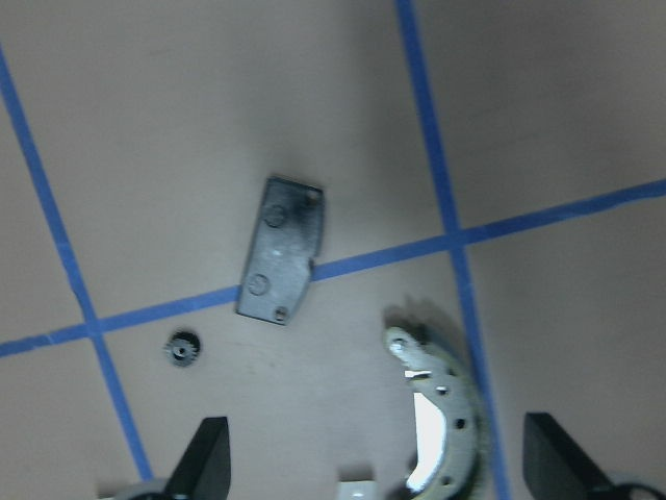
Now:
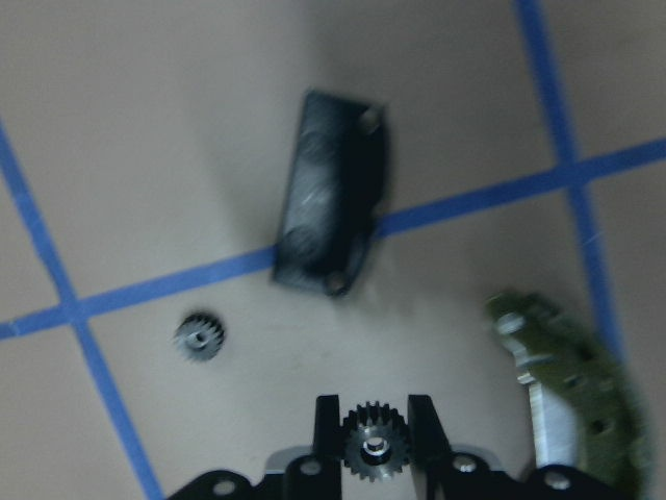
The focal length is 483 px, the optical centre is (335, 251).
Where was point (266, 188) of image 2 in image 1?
[235, 244]
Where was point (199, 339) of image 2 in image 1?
[181, 351]
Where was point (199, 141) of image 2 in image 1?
[188, 210]
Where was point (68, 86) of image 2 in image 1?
[97, 170]
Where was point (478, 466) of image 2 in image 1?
on the gripper
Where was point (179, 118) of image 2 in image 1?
[174, 194]
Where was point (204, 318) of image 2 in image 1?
[186, 336]
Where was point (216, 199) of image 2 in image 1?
[199, 251]
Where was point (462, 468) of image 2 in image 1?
on the gripper
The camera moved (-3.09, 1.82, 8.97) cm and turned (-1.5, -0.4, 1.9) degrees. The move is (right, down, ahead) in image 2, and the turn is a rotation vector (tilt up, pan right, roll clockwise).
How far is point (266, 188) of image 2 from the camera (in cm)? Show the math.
Match in image 1: (235, 244)
Lens distortion: small
Without the rotation = (235, 244) rotated by (1.5, 0.4, -1.9) degrees = (238, 235)
Parallax in y = 235 - 188 = 47 px
Pixels from centre = 235 - 251 = -16 px
Depth = (focal length * move down - pixels from centre * move ahead) / parallax = (483 * 1.82 - (-16) * 8.97) / 47 = (879.06 - (-143.52)) / 47 = 1022.58 / 47 = 21.8 cm
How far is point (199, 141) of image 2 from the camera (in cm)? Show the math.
Match in image 1: (188, 210)
Lens distortion: small
Without the rotation = (188, 210) rotated by (1.5, 0.4, -1.9) degrees = (190, 202)
Parallax in y = 202 - 141 = 61 px
Pixels from centre = 202 - 251 = -49 px
Depth = (focal length * move down - pixels from centre * move ahead) / parallax = (483 * 1.82 - (-49) * 8.97) / 61 = (879.06 - (-439.53)) / 61 = 1318.59 / 61 = 21.6 cm
